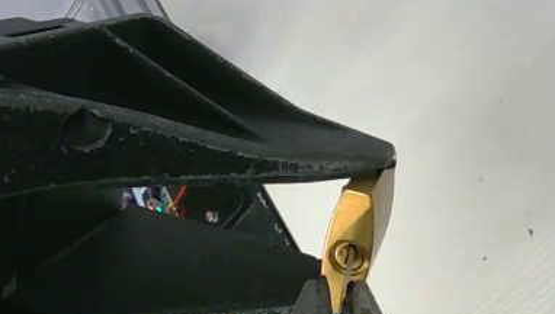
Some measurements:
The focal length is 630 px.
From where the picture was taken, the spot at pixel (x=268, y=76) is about 0.56 m away.
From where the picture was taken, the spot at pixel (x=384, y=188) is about 0.17 m away.
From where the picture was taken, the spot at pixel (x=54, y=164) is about 0.13 m away.
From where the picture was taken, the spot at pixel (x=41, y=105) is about 0.12 m away.
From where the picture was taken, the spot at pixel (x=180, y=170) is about 0.14 m away.
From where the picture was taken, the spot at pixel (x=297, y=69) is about 0.54 m away.
